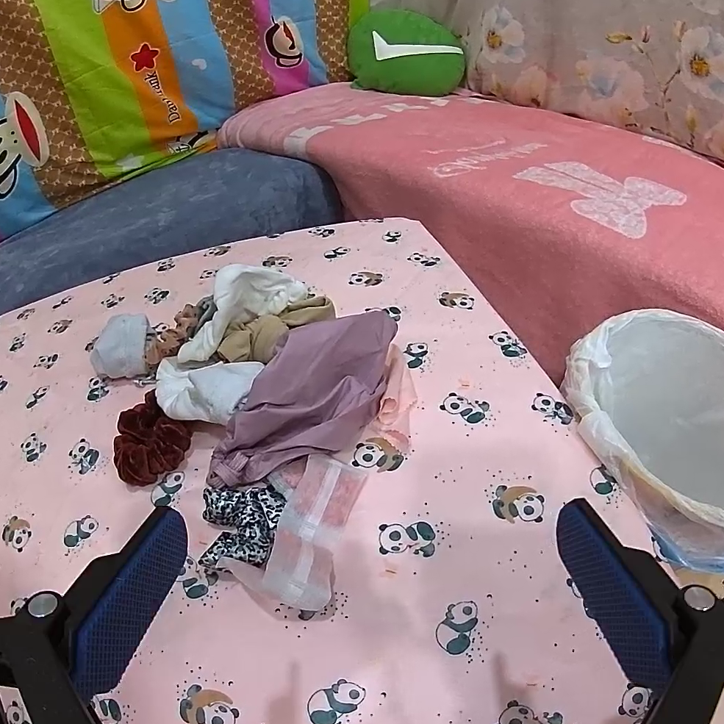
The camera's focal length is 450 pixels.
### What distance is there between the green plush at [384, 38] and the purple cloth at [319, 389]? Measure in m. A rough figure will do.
1.24

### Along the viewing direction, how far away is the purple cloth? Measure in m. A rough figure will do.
0.28

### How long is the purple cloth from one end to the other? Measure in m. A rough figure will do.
0.13

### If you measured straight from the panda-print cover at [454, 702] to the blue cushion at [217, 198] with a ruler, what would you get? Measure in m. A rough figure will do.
0.81

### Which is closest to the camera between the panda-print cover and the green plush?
panda-print cover

